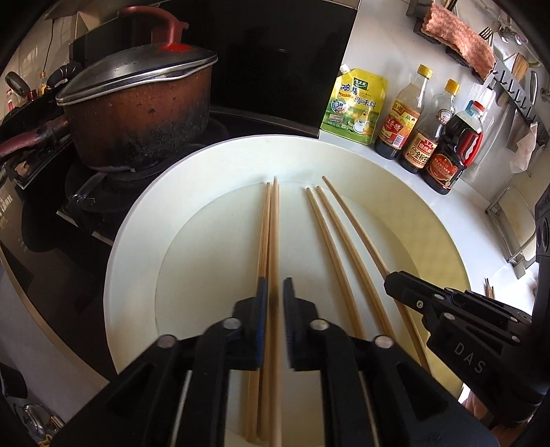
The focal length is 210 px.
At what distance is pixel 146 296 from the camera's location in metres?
0.124

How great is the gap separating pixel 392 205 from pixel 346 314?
143 millimetres

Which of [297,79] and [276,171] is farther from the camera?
[297,79]

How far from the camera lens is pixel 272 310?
0.146 meters

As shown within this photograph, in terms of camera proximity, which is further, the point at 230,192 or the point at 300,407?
the point at 230,192

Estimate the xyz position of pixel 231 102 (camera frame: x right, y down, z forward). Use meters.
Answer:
(-0.094, -0.283, 0.397)

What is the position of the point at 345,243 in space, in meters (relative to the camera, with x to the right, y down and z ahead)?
(0.071, 0.013, 0.203)

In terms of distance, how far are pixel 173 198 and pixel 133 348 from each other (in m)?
0.117

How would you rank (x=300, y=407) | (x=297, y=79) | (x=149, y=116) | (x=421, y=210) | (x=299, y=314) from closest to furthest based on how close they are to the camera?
(x=299, y=314), (x=300, y=407), (x=149, y=116), (x=421, y=210), (x=297, y=79)

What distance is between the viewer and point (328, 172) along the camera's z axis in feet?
0.769

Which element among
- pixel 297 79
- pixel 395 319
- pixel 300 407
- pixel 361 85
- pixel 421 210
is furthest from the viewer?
pixel 361 85

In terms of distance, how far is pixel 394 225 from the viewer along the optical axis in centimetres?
22.6

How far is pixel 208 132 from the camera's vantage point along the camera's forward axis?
23.8 centimetres

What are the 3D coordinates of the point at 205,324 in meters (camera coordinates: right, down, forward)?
(-0.050, 0.067, 0.135)

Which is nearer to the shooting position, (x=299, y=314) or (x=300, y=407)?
(x=299, y=314)

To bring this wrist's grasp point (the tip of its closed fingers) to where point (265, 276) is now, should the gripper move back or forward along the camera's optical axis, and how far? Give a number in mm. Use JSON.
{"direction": "forward", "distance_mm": 31}

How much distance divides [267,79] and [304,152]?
258 millimetres

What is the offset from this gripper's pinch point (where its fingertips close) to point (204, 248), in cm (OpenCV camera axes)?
(-5.9, -1.9, 4.2)

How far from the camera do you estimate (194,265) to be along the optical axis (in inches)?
6.37

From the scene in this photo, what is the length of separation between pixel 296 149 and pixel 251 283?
14.5 cm

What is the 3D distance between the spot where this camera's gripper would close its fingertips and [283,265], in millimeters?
47

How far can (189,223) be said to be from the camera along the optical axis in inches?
7.27

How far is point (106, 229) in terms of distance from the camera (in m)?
0.178

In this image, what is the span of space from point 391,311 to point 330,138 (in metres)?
0.374

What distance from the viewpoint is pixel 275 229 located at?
192mm

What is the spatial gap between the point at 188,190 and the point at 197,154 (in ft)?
0.104

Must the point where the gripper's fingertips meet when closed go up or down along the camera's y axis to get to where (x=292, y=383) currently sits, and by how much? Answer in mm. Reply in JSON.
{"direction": "down", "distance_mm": 71}
